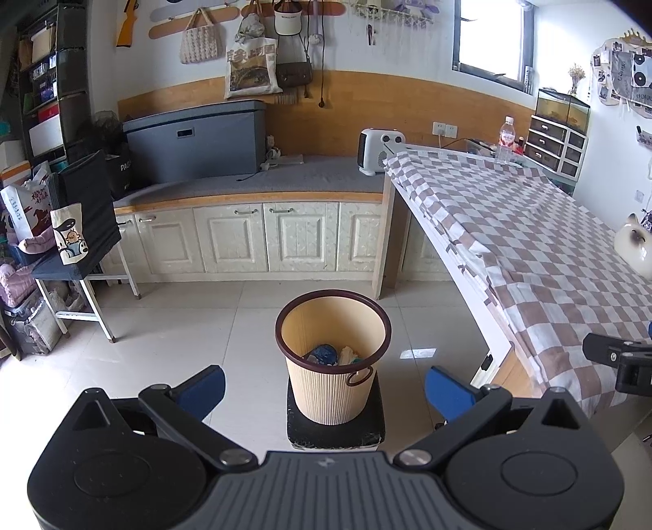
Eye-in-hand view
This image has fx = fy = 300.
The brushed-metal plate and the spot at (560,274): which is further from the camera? Not in the image
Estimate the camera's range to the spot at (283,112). 1.50 m
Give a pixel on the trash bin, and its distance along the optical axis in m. (333,354), 0.78 m
